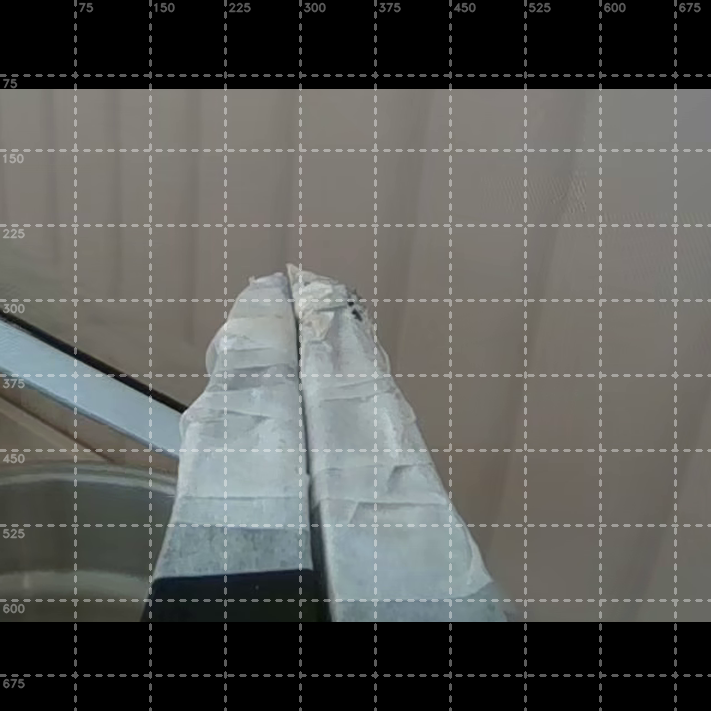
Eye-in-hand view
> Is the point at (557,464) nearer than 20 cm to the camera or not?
no
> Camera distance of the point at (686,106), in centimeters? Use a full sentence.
The estimated depth of the point at (686,106) from the camera is 28.1 cm.
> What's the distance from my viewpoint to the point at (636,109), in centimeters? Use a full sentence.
The distance from the camera to the point at (636,109) is 29.0 cm.
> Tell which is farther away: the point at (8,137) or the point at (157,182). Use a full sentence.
Comparing the point at (8,137) with the point at (157,182), the object at greater depth is the point at (8,137).
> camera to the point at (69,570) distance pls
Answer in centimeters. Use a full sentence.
The distance between the lens and the point at (69,570) is 40.7 cm.
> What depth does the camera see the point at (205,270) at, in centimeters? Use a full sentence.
Along the camera's viewing axis, the point at (205,270) is 44.4 cm out.
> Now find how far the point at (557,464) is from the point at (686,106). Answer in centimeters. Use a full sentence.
The distance separating the point at (686,106) and the point at (557,464) is roughly 16.3 cm.
